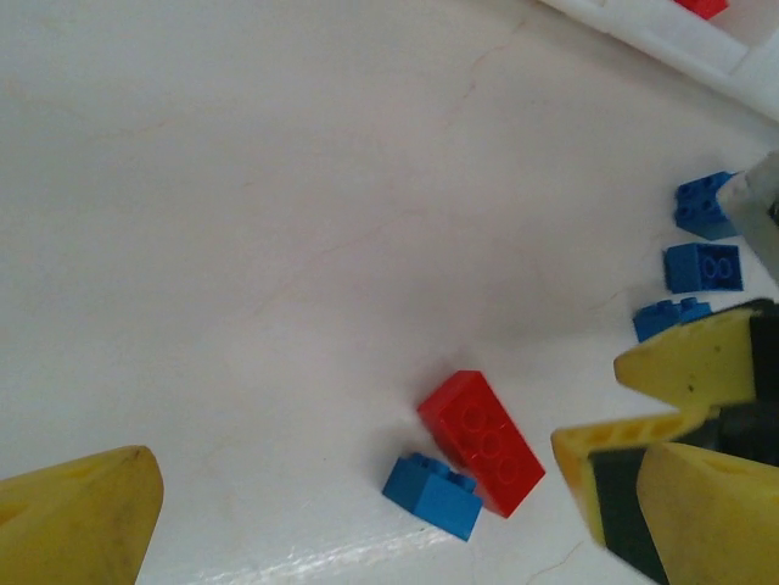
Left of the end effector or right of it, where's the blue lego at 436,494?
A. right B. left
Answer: A
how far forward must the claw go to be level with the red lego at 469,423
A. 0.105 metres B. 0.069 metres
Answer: A
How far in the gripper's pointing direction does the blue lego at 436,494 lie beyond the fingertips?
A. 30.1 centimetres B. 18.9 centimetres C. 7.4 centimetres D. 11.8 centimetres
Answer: C
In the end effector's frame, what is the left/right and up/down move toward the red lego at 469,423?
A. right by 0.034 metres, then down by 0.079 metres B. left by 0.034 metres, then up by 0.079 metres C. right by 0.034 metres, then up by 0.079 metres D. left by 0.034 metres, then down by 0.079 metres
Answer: A
